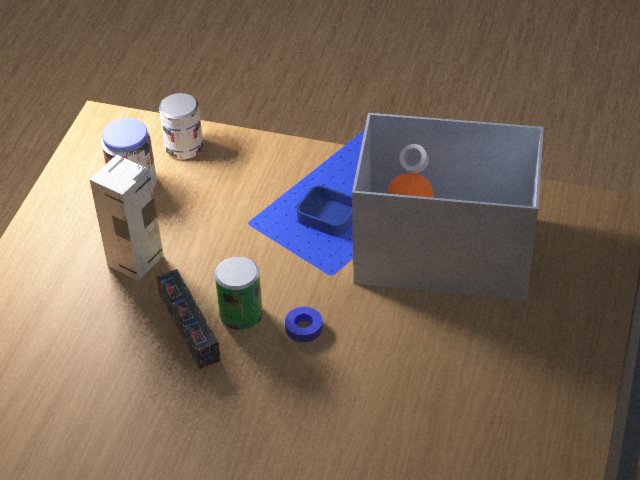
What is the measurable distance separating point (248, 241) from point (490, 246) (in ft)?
1.496

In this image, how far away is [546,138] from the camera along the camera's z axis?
3.600 m

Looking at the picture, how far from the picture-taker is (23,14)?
4060 millimetres

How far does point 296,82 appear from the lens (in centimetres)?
379.6

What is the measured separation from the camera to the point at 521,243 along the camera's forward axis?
2.191 metres

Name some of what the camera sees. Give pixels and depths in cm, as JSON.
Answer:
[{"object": "tray", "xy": [326, 210], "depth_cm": 245.0}]

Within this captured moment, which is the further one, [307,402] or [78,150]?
[78,150]

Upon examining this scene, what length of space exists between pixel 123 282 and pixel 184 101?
38.6 centimetres

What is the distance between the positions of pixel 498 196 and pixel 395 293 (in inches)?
10.57

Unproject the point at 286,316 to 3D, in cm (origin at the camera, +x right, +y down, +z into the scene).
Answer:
(-5.7, 12.9, 225.3)

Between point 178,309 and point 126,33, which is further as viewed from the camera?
point 126,33

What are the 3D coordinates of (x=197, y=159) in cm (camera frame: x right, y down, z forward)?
(-23.5, -15.4, 256.2)

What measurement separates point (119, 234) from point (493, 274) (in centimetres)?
63.9

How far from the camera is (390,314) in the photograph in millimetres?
2275

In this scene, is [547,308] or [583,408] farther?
[547,308]

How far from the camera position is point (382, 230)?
2220mm

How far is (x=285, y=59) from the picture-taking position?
3.871m

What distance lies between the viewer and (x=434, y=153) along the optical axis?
2343 millimetres
